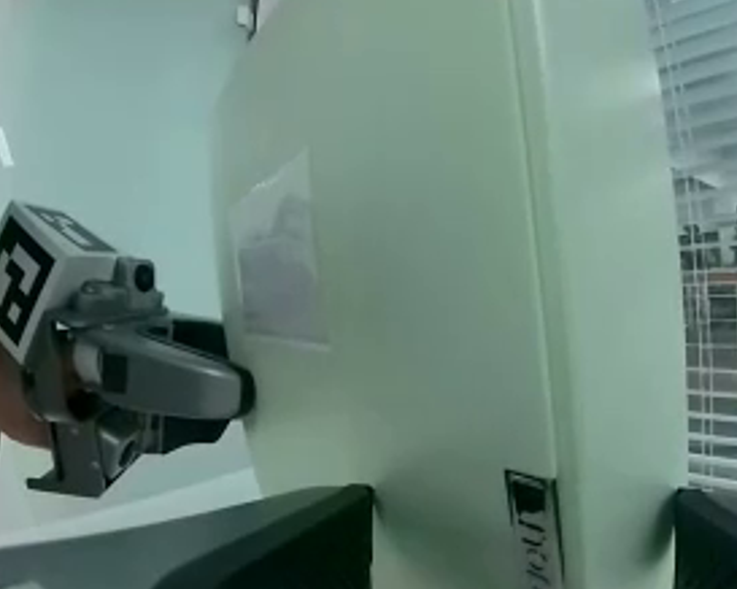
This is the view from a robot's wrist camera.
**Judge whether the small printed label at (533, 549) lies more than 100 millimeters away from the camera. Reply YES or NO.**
NO

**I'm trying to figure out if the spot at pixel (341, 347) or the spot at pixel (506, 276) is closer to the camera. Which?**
the spot at pixel (506, 276)

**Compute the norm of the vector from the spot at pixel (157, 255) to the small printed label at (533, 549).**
1393 millimeters

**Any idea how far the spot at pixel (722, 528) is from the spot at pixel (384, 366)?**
79 millimeters

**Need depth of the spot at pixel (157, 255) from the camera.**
1273 millimeters

